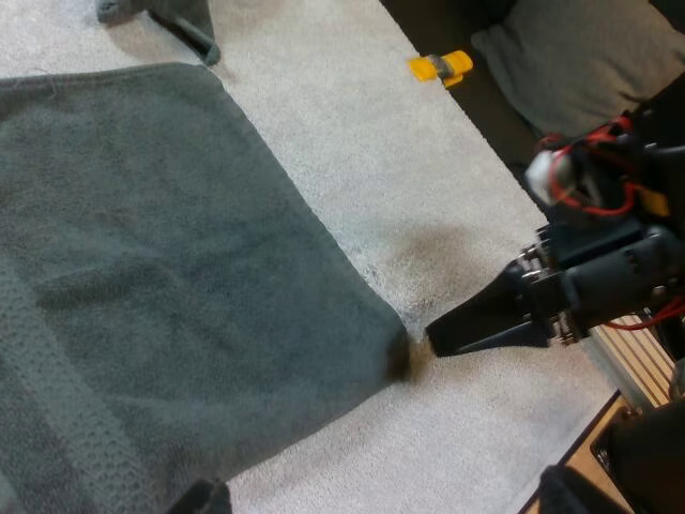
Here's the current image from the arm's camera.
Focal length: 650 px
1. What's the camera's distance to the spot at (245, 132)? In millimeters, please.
Its depth is about 451 mm.
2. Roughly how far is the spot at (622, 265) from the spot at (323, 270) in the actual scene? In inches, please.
It comes to 7.5 in.
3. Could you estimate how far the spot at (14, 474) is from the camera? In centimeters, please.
Somewhere near 29.2 cm.
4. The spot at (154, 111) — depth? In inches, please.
Somewhere near 16.3 in.
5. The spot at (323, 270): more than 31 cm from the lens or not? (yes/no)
yes
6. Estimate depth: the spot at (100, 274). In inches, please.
13.8 in or so.
